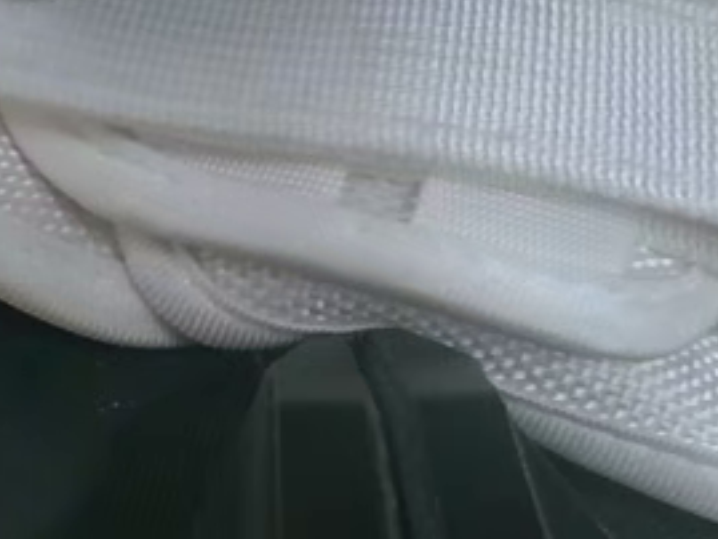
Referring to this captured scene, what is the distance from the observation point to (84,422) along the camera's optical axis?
92 millimetres

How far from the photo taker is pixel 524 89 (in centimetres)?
9.7

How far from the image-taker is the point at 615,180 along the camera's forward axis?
9.6cm

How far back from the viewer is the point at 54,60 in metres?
0.094

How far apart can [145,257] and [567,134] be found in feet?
0.130

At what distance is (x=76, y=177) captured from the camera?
0.095 m

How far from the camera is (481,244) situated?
0.095 m

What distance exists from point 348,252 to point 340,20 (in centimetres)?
2.2

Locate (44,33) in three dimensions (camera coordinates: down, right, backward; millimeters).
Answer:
(-22, -29, -95)

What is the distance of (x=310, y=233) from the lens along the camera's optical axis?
9.4cm

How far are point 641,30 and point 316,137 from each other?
3.4 centimetres

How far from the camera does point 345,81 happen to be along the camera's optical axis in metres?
0.096

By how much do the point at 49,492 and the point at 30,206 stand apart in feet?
0.088

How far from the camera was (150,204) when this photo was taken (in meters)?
0.094

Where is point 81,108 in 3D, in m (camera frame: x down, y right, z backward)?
(-0.014, -0.025, -0.093)

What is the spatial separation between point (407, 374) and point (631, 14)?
44mm

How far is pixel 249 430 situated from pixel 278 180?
28 mm

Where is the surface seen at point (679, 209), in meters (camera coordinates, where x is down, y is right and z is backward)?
(-0.005, 0.028, -0.097)
